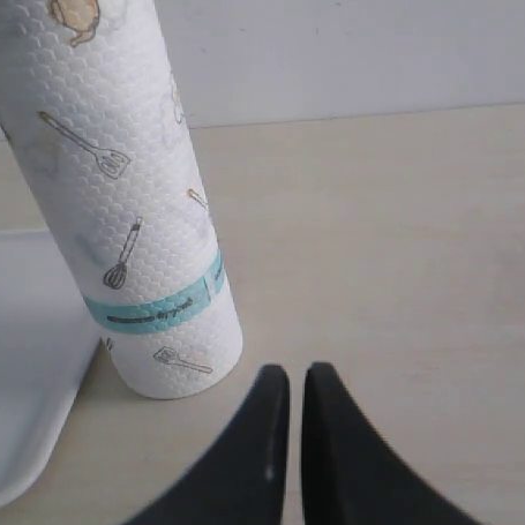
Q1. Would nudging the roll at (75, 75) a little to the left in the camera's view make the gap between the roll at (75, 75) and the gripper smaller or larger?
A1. larger

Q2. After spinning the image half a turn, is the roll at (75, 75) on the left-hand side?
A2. no

